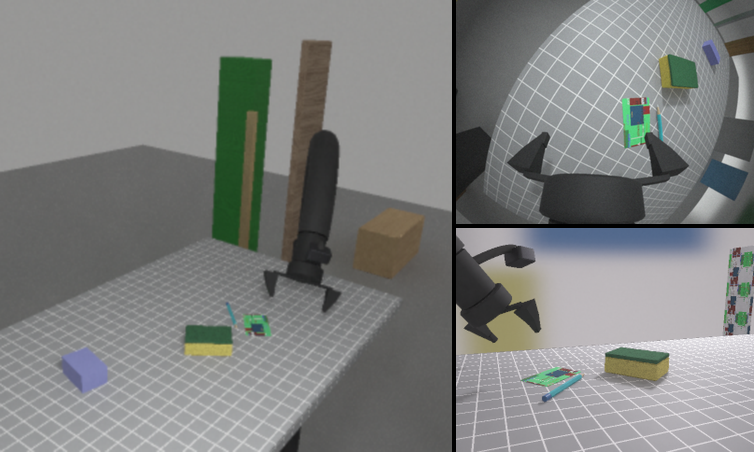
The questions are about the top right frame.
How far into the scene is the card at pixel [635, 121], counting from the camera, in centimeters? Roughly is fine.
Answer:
about 20 centimeters
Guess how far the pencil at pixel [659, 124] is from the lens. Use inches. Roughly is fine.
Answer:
about 8 inches
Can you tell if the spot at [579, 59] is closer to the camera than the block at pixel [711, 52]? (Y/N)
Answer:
Y
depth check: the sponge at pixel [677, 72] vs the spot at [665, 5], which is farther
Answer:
the spot at [665, 5]
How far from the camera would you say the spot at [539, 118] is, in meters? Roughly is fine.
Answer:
about 0.16 meters
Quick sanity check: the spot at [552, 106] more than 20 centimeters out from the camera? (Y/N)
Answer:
N
